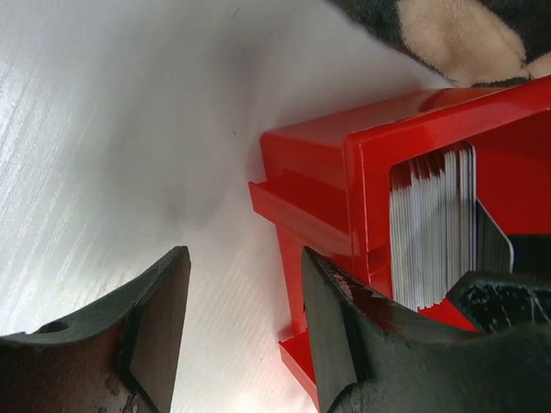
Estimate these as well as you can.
Can you see whether point <506, 259> or point <511, 345> is farther from the camera? point <506, 259>
Please verify whether the lens is less than 290 millimeters from point <257, 374>. Return a boolean. true
Can you see whether point <278, 240> or point <263, 60> is farther from the camera? point <278, 240>
What's the distance from my viewpoint to point <1, 206>, in mm? Leave out the unit. 122
Depth estimate for point <393, 55>, please. Give it in mm. Leave out the unit. 185
Quick check: how far is point <257, 374> from point <506, 259>, in mm? Leave out the unit. 135
